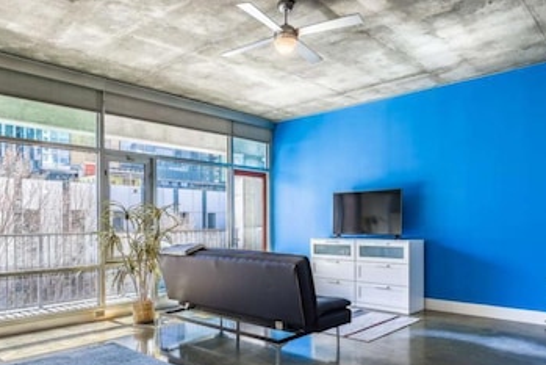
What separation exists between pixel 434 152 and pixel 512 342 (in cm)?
272

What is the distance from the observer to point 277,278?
3486 millimetres

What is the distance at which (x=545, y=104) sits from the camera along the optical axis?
17.5ft

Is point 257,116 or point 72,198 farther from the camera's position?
point 257,116

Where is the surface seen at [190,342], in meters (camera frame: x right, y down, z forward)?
(-0.86, 1.64, 4.23)

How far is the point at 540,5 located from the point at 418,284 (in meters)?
3.42

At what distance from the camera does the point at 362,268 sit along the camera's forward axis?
603cm

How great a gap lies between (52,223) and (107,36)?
2275 mm

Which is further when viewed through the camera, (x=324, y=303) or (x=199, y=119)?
(x=199, y=119)

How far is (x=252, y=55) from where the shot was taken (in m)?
4.92

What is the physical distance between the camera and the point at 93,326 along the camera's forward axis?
15.7ft

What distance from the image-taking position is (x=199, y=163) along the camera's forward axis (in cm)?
679

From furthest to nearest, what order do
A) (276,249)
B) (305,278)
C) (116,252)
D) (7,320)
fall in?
1. (276,249)
2. (116,252)
3. (7,320)
4. (305,278)

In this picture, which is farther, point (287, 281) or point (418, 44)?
point (418, 44)

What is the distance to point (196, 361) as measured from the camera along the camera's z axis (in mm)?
3650

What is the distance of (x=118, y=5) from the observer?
3.70 m

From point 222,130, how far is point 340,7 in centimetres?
363

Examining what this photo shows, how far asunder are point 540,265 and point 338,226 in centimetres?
260

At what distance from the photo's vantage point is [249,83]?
19.3 feet

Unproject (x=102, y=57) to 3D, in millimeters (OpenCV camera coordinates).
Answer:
(-1905, -1365, 4802)

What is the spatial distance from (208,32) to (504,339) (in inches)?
168

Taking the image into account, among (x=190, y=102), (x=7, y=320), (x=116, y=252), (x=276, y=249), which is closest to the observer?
(x=7, y=320)

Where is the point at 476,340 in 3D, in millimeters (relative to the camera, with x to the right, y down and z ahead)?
(2050, 1623, 4400)
